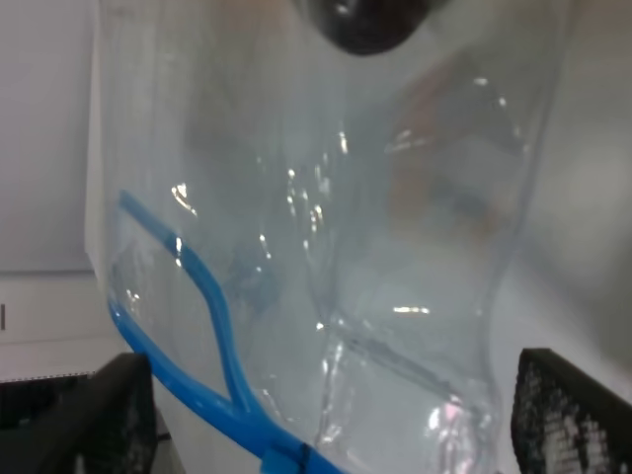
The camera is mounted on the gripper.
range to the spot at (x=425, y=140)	157 millimetres.
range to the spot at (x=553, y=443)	85 millimetres.
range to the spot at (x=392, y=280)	171 millimetres.
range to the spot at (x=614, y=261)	119 millimetres.
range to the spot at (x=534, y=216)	134 millimetres.
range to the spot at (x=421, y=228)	158 millimetres.
